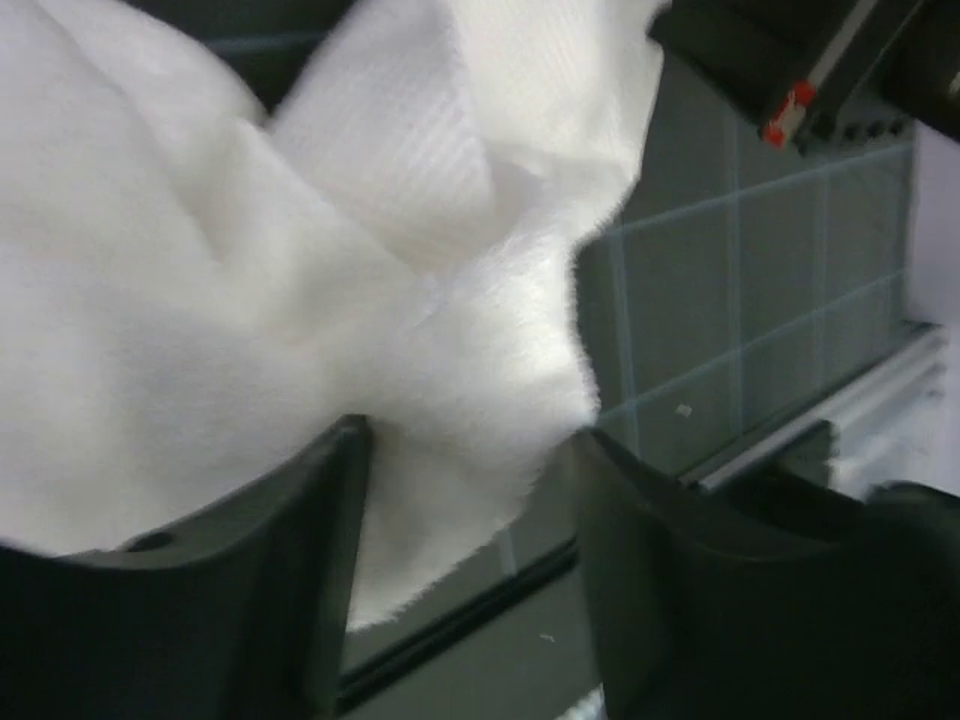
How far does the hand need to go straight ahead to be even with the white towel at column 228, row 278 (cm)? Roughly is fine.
5cm
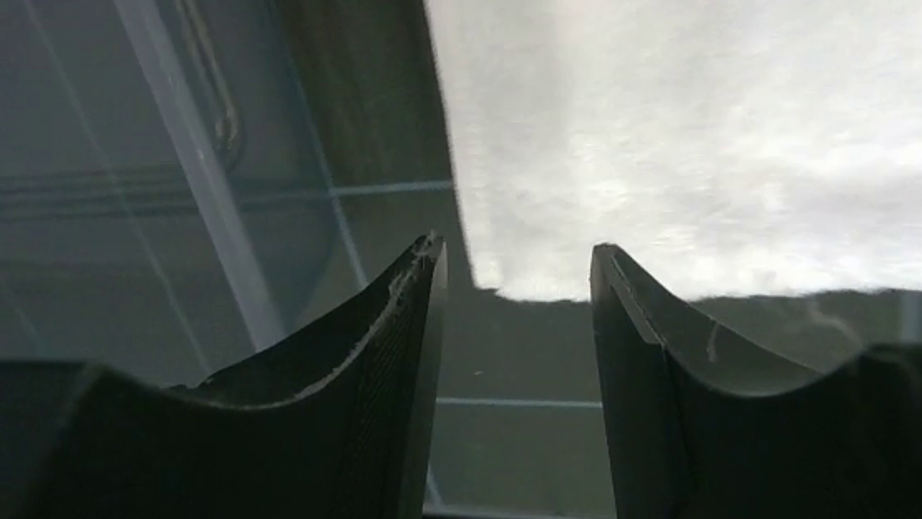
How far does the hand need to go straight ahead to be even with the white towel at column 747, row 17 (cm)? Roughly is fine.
5cm
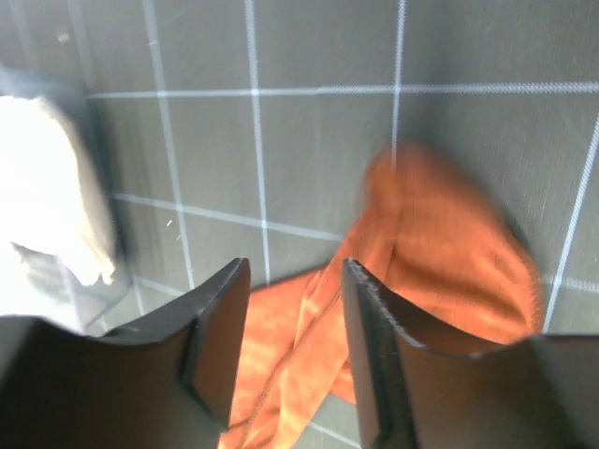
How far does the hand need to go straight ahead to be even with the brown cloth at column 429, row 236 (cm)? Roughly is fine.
7cm
